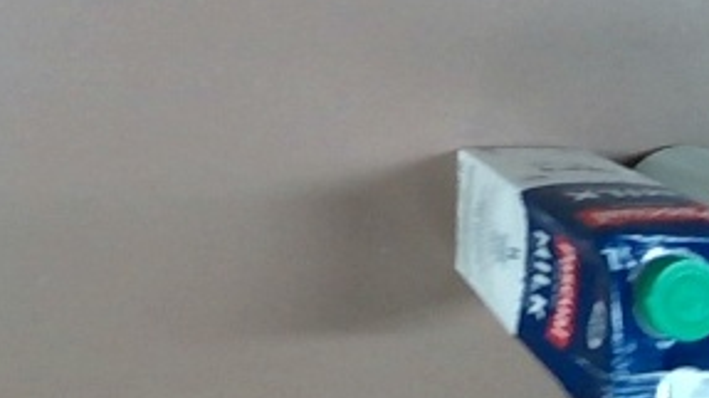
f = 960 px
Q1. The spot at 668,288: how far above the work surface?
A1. 8.0 inches

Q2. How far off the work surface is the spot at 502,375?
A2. 0.0 inches

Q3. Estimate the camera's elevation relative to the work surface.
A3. 21.1 inches

